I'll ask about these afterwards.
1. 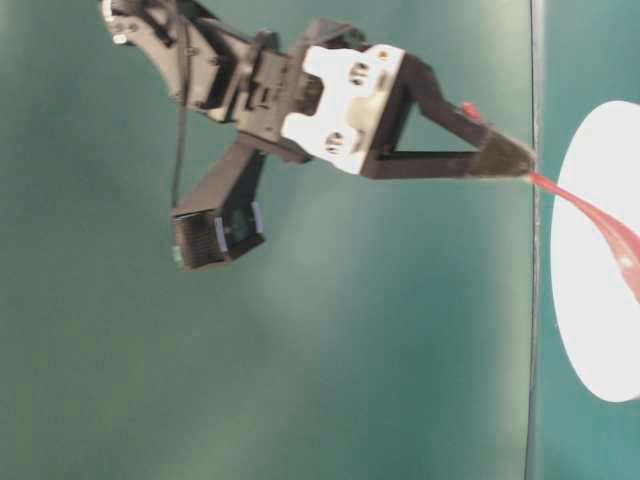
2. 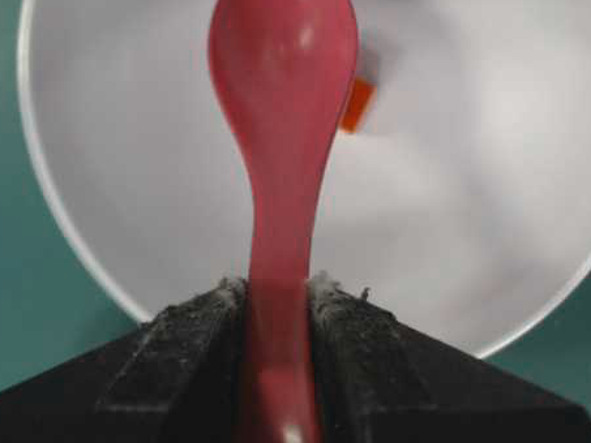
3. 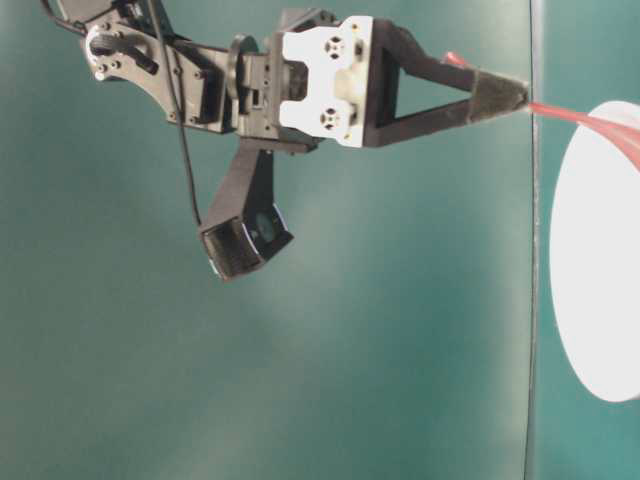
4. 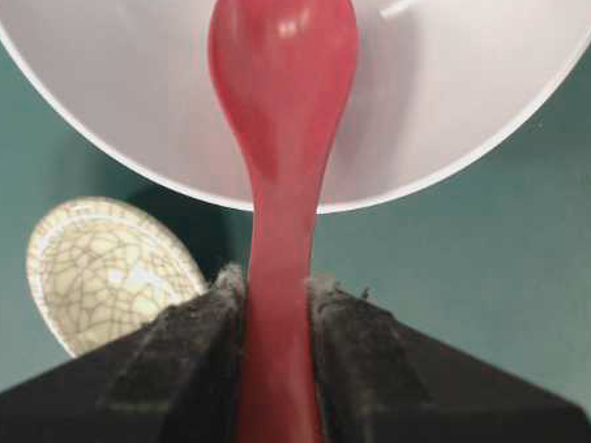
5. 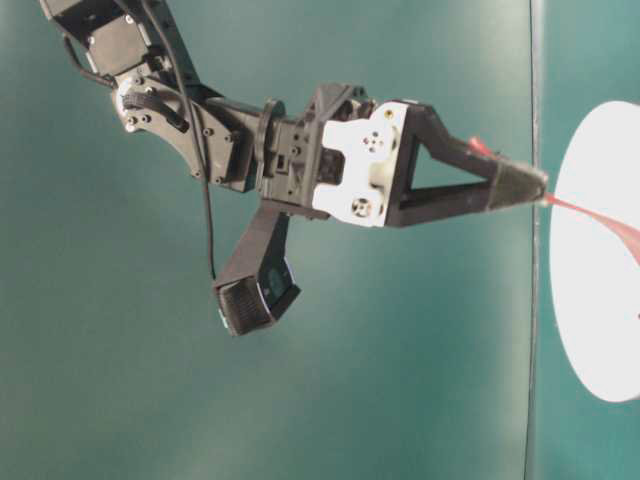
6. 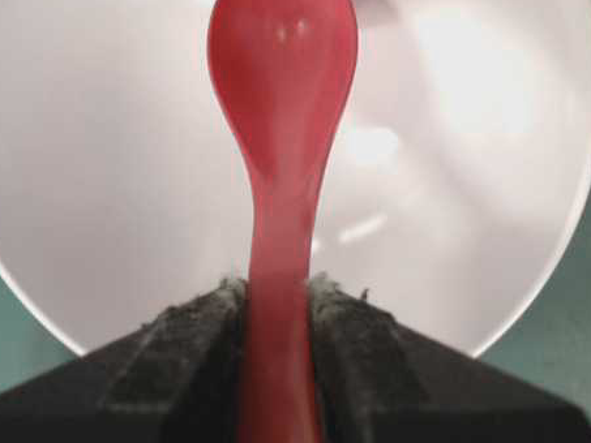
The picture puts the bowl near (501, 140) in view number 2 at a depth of 24.0 cm.
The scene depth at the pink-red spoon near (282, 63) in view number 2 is 17.3 cm.
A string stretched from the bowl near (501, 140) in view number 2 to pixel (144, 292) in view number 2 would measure 10.8 cm.
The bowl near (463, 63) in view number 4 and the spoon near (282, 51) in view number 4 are 5.7 cm apart.
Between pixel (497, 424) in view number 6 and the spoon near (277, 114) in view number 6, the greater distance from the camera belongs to the spoon near (277, 114) in view number 6.
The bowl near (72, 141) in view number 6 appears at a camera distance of 23.4 cm.
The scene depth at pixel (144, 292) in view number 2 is 22.6 cm.
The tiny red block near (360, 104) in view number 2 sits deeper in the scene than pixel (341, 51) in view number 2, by 7.8 cm.
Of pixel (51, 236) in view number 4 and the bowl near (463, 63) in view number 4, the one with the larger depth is pixel (51, 236) in view number 4.
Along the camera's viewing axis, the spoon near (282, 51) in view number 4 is 17.6 cm out.
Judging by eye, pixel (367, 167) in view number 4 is 21.2 cm from the camera.
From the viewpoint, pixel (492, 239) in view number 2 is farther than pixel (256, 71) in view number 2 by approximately 5.4 cm.
